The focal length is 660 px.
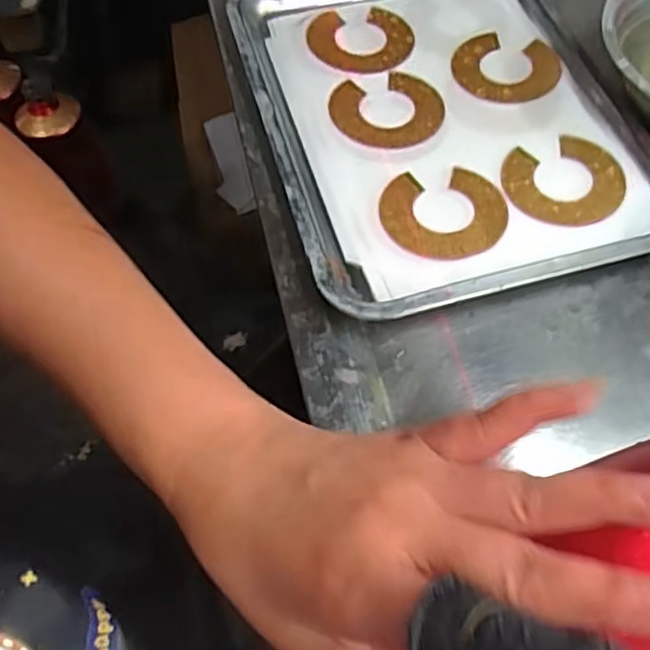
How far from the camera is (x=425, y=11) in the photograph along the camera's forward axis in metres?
0.559

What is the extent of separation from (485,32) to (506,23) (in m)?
0.021

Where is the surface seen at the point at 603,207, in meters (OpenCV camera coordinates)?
(0.190, -0.079, 0.431)

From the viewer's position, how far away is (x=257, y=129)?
47.8 centimetres

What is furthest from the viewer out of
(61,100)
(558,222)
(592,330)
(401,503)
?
(61,100)

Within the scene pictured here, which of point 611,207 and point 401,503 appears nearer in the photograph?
point 401,503

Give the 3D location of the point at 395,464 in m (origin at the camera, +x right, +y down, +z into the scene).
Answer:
(0.025, 0.047, 0.218)

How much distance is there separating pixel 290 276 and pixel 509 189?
16.3 centimetres

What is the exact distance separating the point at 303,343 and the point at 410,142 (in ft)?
0.604

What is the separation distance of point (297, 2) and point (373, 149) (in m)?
0.178

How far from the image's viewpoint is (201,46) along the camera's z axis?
1402 mm

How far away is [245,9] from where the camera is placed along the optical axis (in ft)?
1.860

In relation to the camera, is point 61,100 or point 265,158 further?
point 61,100

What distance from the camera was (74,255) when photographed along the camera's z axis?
0.289m

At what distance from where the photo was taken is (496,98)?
50.3 cm

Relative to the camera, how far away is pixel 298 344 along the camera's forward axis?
1.291ft

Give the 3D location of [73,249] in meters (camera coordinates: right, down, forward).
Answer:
(-0.099, -0.030, 0.290)

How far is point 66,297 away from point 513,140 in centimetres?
33.1

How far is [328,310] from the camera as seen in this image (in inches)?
15.80

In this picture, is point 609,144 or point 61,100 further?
point 61,100

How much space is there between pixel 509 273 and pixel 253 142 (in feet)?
0.696

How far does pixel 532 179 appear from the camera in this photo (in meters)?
0.454

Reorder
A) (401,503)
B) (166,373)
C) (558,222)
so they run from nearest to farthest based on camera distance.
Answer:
(401,503) → (166,373) → (558,222)
